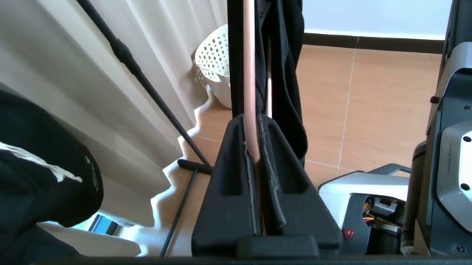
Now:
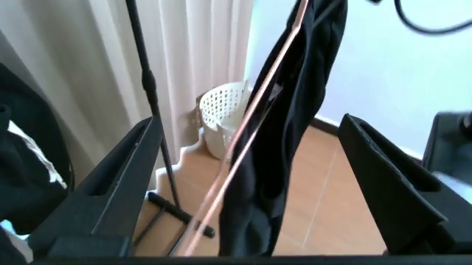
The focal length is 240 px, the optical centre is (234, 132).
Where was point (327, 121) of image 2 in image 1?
[336, 33]
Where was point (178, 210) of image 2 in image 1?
[208, 167]
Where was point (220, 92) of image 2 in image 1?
[213, 41]
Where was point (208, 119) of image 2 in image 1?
[210, 73]
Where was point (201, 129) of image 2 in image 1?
[207, 85]
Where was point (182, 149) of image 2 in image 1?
[195, 110]
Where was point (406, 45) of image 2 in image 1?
out of view
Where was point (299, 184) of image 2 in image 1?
[320, 109]
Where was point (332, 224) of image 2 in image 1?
[364, 138]
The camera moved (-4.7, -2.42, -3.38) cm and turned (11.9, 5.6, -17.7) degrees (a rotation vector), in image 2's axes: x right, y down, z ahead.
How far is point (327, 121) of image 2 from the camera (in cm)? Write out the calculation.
In image 1: (336, 33)
Lens distortion: small
Without the rotation = (336, 33) rotated by (-11.9, -5.6, 17.7) degrees = (321, 118)
Parallax in x = 321 - 327 = -6 px, too small to triangulate
Depth by eye: about 157.7 cm
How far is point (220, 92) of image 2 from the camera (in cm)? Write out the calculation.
In image 1: (213, 41)
Lens distortion: small
Without the rotation = (213, 41) rotated by (-11.9, -5.6, 17.7) degrees = (211, 88)
Parallax in x = 211 - 220 = -9 px, too small to triangulate
Depth by eye: about 140.8 cm
